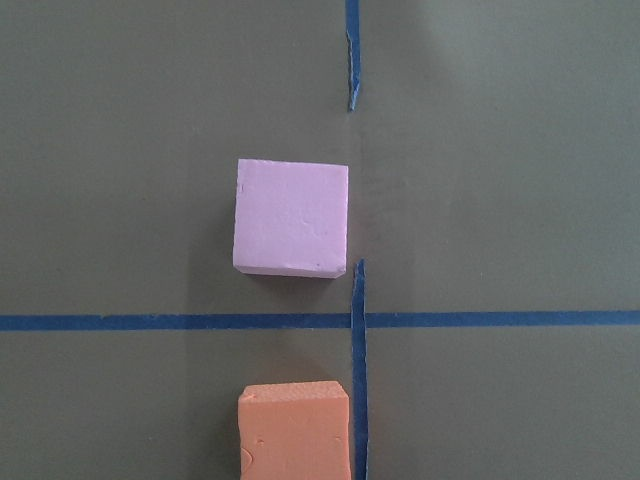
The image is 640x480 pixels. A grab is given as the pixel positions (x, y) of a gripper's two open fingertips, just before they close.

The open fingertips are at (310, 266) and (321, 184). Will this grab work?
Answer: No

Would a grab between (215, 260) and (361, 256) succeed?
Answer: Yes

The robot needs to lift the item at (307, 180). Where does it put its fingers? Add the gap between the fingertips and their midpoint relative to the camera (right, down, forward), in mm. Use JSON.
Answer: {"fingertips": [[221, 222], [357, 227]], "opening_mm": 83, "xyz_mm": [-18, -10, 285]}

